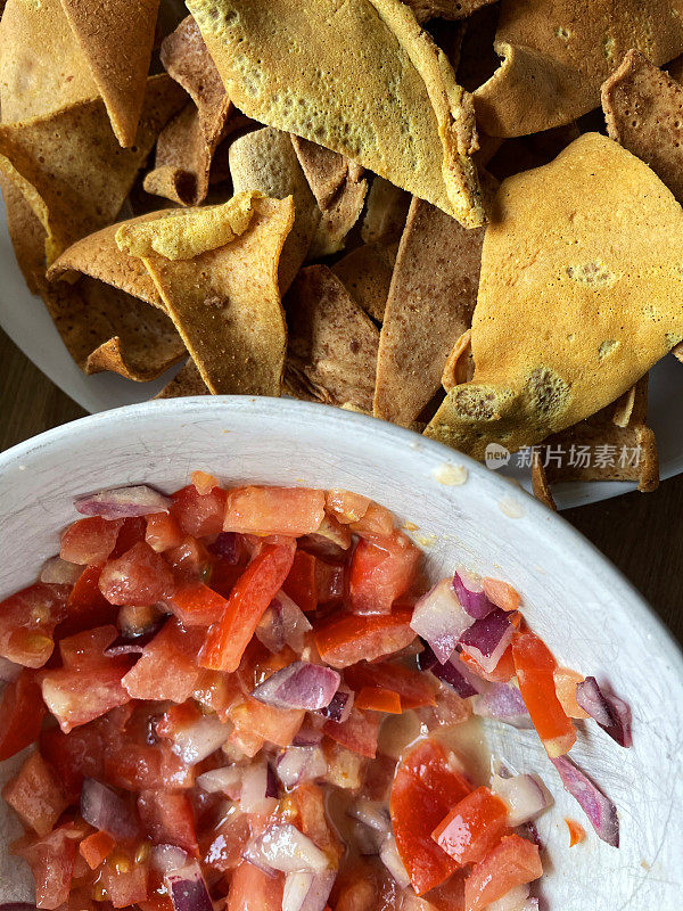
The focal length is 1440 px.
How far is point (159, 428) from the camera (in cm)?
30.2
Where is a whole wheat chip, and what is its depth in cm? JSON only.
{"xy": [425, 311], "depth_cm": 35.2}
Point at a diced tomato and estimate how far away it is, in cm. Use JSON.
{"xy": [425, 811], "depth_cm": 35.5}
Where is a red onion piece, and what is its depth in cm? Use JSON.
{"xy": [123, 502], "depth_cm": 31.9}
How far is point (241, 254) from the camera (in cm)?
34.4
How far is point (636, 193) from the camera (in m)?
0.33
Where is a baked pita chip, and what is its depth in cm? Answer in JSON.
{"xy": [221, 286], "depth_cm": 34.6}
